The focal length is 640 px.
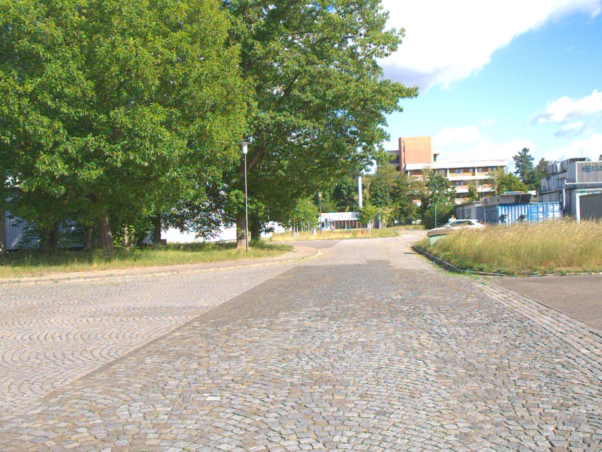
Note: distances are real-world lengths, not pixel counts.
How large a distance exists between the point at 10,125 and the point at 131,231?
60.4ft

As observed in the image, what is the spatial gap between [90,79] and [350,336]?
51.8 ft

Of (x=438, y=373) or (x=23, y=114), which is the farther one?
(x=23, y=114)

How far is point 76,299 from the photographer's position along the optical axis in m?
15.2

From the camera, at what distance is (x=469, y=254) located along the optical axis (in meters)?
21.5

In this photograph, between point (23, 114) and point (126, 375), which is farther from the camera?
point (23, 114)

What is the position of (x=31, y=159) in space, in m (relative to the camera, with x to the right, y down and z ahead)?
(-10.12, -2.39, 24.15)

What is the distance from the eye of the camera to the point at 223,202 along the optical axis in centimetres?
3878

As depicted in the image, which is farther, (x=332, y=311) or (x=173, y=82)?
(x=173, y=82)

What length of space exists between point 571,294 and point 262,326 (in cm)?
665

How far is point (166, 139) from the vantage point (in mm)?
21433

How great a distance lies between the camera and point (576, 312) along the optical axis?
10.7m

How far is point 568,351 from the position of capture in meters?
7.48

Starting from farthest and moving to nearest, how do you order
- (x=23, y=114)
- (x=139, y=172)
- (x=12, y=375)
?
(x=139, y=172)
(x=23, y=114)
(x=12, y=375)

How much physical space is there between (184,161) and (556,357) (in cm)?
1927

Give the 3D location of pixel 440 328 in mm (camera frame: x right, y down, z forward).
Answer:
(2031, 1417, 9303)

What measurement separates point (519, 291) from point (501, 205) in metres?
38.3

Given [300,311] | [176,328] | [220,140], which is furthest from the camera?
[220,140]

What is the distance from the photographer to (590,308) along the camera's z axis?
1078 cm

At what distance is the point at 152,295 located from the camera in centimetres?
1546

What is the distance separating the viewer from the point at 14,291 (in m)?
18.3

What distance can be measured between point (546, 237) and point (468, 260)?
8.13ft

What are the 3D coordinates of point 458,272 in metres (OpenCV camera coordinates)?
(5.12, 1.42, 20.78)
